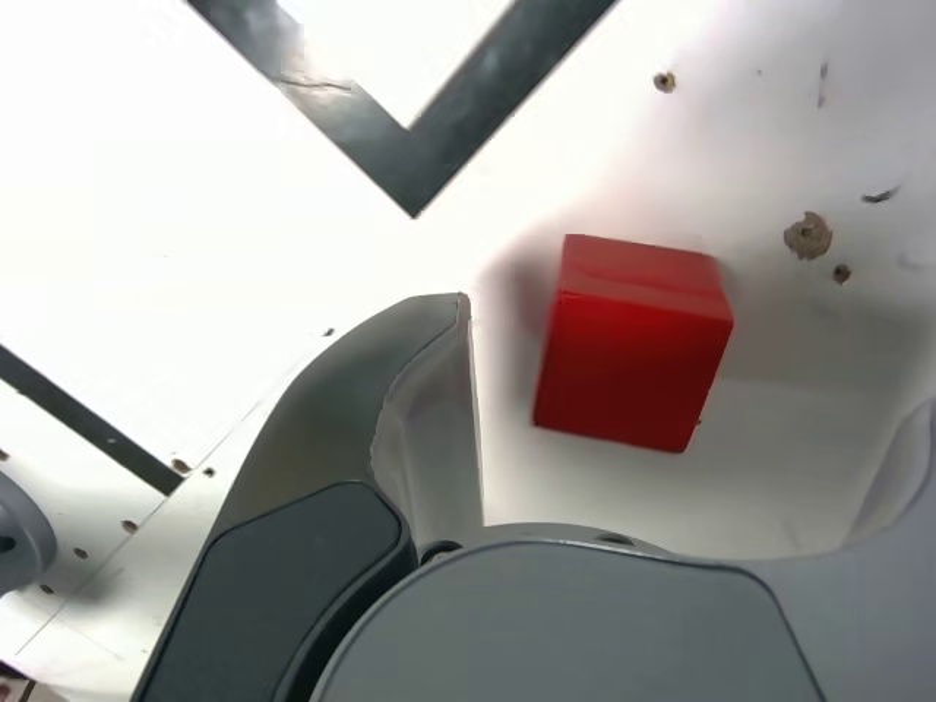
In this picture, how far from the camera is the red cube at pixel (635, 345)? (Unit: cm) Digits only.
13.1

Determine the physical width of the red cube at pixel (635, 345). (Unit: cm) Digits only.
3.9

